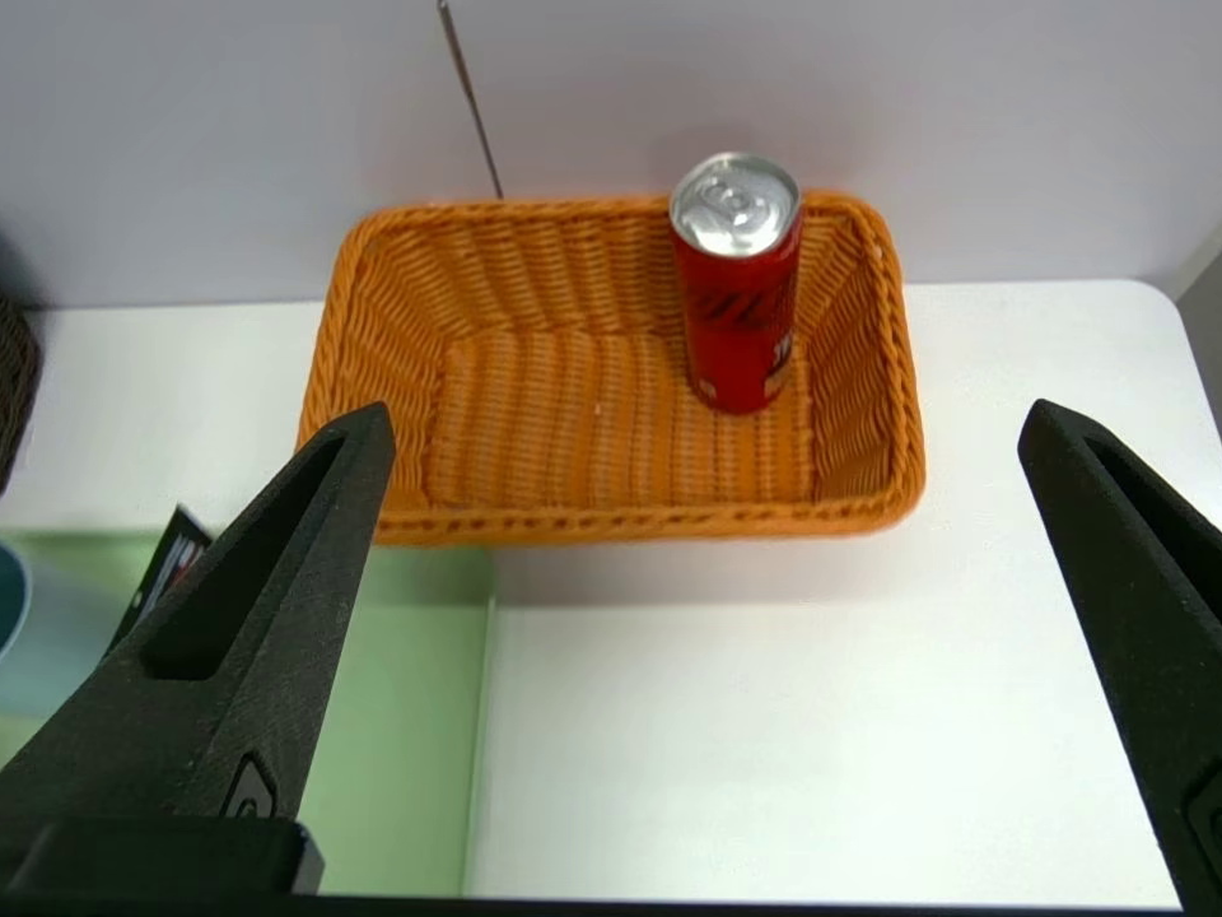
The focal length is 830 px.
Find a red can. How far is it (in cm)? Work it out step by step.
Pixel: (738, 294)
Edges: (681, 283), (797, 283)
Size in pixels = 797 − 681 = 116 px
Actual size ≈ 5.2 cm
Depth = focal length × actual size / size in pixels = 830 × 5.2 / 116 = 37.2 cm
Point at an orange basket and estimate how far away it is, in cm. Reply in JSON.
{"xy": [575, 406], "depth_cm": 48.8}
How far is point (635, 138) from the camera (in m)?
0.420
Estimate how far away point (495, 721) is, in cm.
42.2
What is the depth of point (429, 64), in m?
0.383
